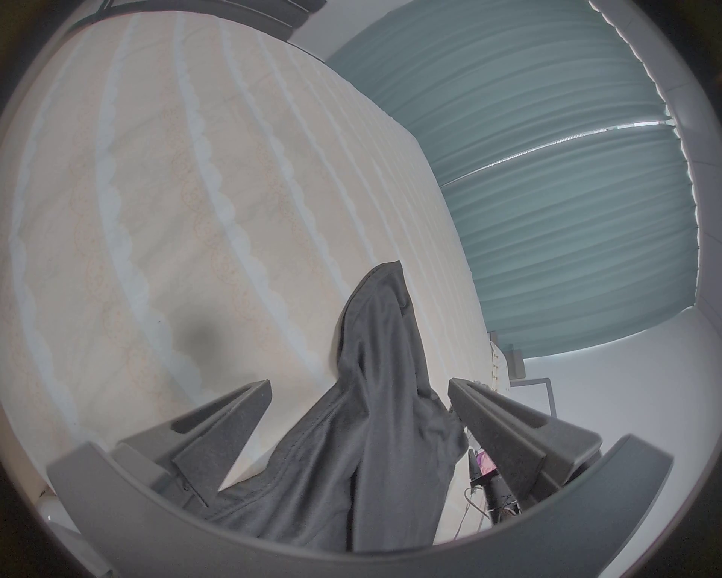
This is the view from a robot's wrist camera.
Question: Is it the surface at column 287, row 268 or the surface at column 405, row 414 that's closer to the camera?
Answer: surface at column 287, row 268

Question: Now find how far the surface at column 417, row 393 is from the surface at column 495, row 155. In centimeters, please. Leave out the unit.
Answer: 155.2

Question: From the camera's point of view, is the surface at column 252, row 311 or the surface at column 495, row 155 farther away?
Answer: surface at column 495, row 155

Question: Estimate the camera's range to the surface at column 525, row 219. In centimeters, please. Leave out the unit.
Answer: 107.8

Question: Please report the distance between the lens and the surface at column 417, row 393. In centimeters, please. Leave out the unit.
Answer: 24.2

Question: What's the depth to the surface at column 475, row 366 in centimeters? Leave out the unit.
Answer: 66.1

